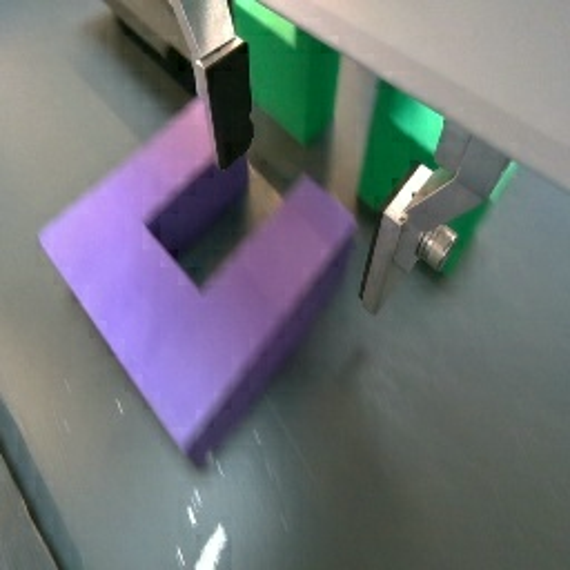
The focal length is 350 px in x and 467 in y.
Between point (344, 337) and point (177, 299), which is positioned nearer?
point (177, 299)

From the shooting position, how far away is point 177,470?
14.1 cm

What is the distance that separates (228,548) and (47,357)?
4.19 inches

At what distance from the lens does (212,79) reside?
0.148m

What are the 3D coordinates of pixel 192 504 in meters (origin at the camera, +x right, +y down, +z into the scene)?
(-0.034, 0.065, 0.136)

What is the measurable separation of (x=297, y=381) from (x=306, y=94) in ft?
0.385

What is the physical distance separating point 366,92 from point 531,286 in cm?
13.4

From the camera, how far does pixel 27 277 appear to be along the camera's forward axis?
179 mm

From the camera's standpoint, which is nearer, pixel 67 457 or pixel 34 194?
pixel 67 457

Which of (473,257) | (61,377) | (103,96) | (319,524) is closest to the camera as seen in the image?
(319,524)

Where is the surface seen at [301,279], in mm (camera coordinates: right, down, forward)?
(9, -2, 141)

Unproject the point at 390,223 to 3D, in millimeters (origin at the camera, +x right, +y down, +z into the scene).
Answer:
(36, -15, 113)

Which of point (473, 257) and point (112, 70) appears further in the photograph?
point (112, 70)

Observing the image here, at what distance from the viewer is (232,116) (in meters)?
0.164

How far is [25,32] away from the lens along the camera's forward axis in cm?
26.6

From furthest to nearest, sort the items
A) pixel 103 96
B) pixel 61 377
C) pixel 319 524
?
pixel 103 96, pixel 61 377, pixel 319 524

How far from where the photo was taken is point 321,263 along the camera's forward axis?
14.4 cm

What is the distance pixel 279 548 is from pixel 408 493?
5.3 cm

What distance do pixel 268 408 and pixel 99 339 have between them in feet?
0.278

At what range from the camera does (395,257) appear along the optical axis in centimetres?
12.1

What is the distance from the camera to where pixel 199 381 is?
124 mm

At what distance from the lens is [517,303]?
17.0 cm
